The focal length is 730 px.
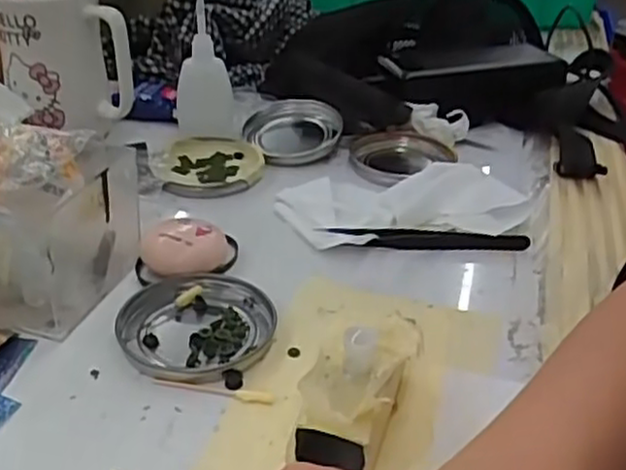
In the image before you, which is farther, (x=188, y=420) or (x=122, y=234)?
(x=122, y=234)

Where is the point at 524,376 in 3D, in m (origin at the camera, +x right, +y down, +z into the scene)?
(0.103, 0.069, 0.359)

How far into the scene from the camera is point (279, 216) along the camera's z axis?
48.2 centimetres

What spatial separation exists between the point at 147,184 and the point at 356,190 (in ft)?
0.478

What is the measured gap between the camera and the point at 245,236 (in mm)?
468

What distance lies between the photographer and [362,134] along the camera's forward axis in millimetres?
586

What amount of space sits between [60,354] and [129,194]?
0.329ft

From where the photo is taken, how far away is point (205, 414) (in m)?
0.327

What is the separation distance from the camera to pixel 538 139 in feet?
1.984

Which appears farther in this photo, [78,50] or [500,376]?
[78,50]

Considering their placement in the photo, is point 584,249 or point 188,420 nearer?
point 188,420

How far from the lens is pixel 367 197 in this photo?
19.99 inches

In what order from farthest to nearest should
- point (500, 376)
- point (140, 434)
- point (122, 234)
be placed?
point (122, 234) > point (500, 376) > point (140, 434)

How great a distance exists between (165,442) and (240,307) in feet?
0.327

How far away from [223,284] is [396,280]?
0.104 meters

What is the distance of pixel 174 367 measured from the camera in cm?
35.2

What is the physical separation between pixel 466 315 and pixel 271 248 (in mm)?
132

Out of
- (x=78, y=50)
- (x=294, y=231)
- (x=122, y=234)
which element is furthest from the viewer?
(x=78, y=50)

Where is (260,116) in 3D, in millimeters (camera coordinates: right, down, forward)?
(-43, -97, 593)

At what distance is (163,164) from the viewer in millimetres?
535

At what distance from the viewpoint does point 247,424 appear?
0.322 meters

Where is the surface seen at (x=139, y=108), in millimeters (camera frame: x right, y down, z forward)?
(-146, -107, 613)

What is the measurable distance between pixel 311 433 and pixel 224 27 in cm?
46.2
